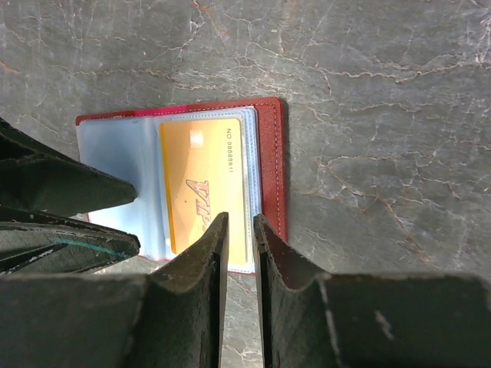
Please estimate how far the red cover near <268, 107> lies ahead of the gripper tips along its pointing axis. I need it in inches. 2.1 in
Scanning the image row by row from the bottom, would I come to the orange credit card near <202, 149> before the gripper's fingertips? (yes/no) no
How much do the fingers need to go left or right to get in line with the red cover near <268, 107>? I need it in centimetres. right by 1.6 cm
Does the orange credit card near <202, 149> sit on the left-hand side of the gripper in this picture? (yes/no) yes
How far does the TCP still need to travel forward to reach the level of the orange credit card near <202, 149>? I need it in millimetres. 46 mm
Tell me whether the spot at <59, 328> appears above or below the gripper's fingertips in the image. below
